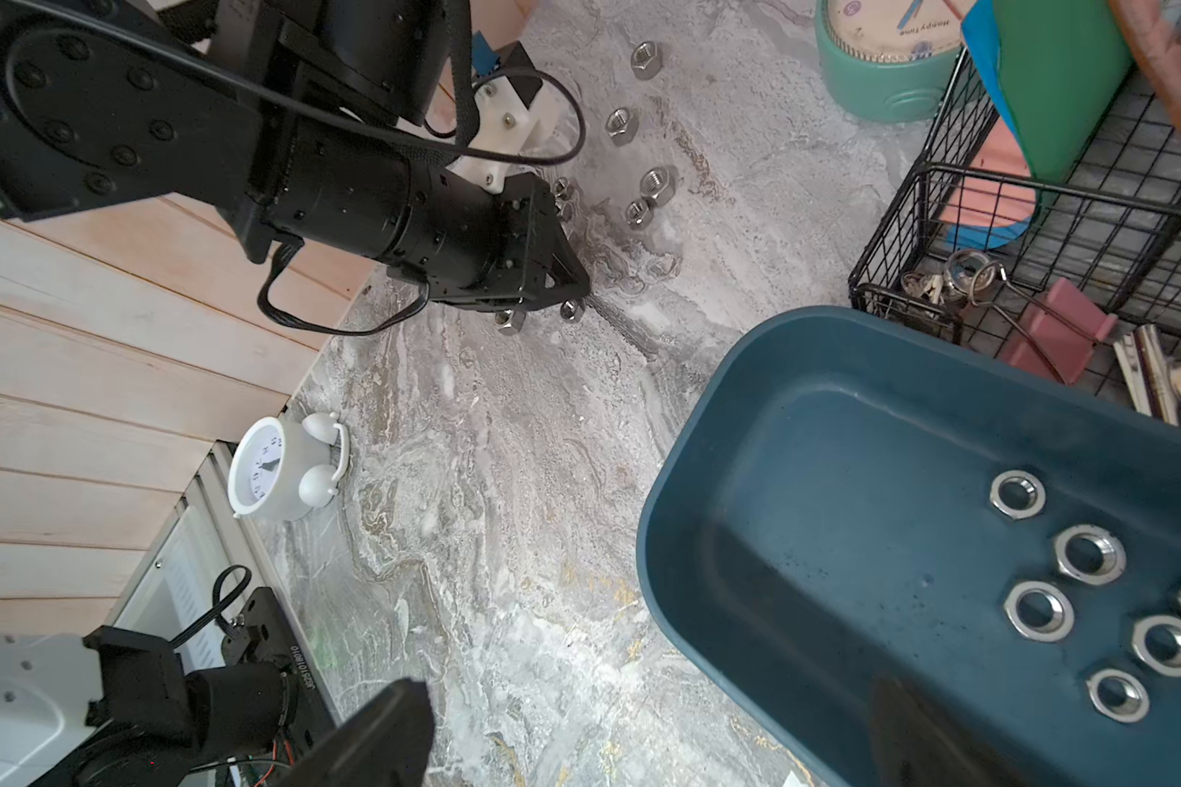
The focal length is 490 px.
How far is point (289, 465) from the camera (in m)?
0.433
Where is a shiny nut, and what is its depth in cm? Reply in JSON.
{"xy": [621, 124], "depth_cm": 40.4}
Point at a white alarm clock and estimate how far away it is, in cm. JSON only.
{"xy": [285, 479], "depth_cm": 43.1}
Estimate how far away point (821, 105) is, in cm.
33.4
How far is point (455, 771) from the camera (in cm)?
32.7
